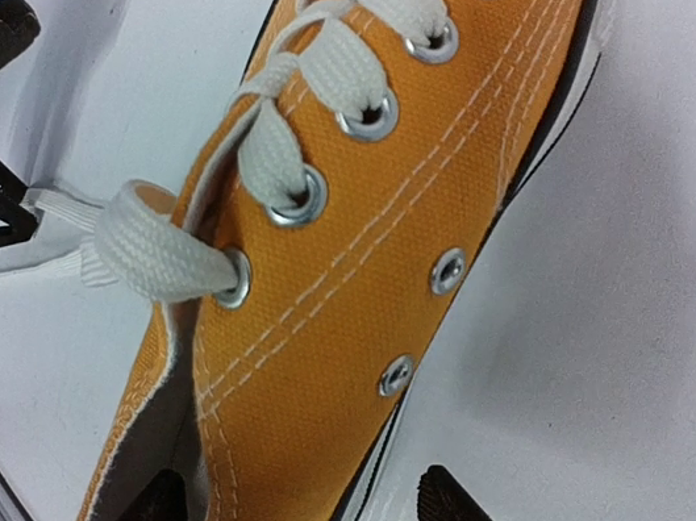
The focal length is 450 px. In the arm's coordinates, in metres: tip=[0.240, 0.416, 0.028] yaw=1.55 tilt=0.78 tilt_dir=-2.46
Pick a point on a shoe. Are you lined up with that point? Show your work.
Shoe: at (420, 71)
Where the gripper would land if lowered straight down: (313, 486)
Gap right in the picture ≈ 0.033 m
Gap up in the picture ≈ 0.076 m
Picture right, in the arm's axes = (cos(yaw), sin(yaw)) = (cos(1.55), sin(1.55)) = (0.021, 1.000)
Picture up, in the arm's axes = (-sin(yaw), cos(yaw)) = (-1.000, 0.021)
Move = gap right * picture right + gap up * picture up = 0.033 * (0.021, 1.000) + 0.076 * (-1.000, 0.021) = (-0.075, 0.035) m
Goal = tip + move = (0.240, 0.416) + (-0.075, 0.035) = (0.165, 0.451) m
Length of the move = sqrt((-0.075)^2 + 0.035^2) = 0.083 m
Lined up (within 0.02 m)? 0.083 >= 0.02, so no
